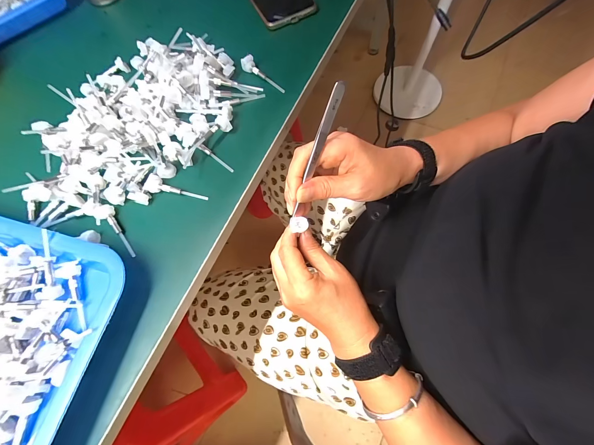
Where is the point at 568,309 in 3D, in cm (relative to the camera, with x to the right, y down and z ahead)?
(18.6, 5.9, 17.7)

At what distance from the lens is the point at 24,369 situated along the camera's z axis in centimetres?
21.4

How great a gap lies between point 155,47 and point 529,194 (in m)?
0.443

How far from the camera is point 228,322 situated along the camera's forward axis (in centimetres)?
46.7

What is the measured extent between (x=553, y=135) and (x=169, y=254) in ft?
1.269

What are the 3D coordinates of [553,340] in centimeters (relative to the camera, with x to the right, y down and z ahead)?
(16.7, 7.7, 16.8)

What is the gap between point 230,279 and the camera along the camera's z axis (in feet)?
1.757

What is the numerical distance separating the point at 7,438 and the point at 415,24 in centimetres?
192.8

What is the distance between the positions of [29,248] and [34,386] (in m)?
0.134

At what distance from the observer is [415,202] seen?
339mm

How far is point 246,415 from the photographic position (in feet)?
2.729

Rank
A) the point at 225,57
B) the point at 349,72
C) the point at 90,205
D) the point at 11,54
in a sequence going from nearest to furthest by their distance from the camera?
the point at 90,205 → the point at 225,57 → the point at 11,54 → the point at 349,72

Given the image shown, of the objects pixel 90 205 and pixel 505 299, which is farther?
pixel 90 205

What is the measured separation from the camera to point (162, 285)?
26.5cm

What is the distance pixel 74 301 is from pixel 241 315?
261 millimetres

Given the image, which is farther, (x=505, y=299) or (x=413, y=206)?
(x=413, y=206)

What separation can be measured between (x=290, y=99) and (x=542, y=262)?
0.298 m

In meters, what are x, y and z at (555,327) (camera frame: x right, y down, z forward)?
(0.174, 0.071, 0.173)

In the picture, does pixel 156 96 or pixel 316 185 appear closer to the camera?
pixel 316 185

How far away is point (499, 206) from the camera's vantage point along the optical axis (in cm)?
22.5

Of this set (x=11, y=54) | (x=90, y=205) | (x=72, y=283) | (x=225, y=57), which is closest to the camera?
(x=72, y=283)

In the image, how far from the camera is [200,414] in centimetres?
63.4

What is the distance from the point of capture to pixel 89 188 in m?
0.289
